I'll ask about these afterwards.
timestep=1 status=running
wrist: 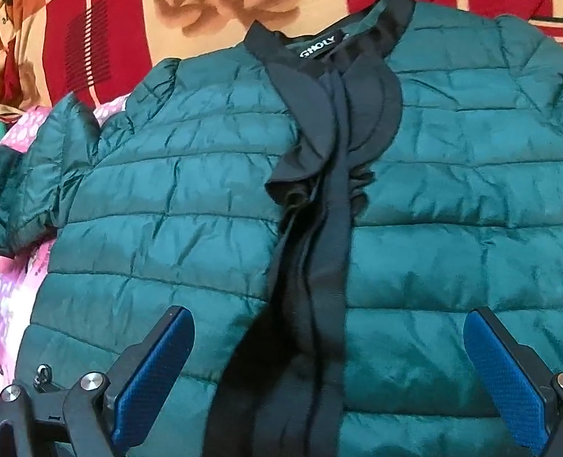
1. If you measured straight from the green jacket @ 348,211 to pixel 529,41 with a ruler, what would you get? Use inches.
9.2 in
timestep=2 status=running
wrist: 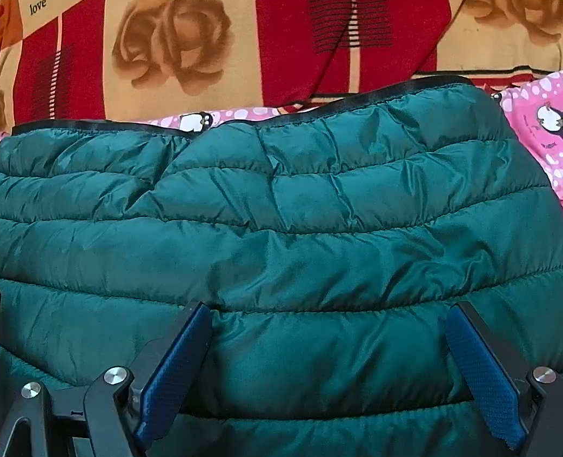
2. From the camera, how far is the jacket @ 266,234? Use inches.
6.0 in
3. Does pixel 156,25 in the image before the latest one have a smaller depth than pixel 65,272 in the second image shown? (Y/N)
N
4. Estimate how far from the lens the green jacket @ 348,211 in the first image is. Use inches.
6.8 in
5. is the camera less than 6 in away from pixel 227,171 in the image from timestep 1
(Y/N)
N
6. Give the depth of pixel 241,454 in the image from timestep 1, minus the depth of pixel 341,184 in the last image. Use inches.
-2.0 in
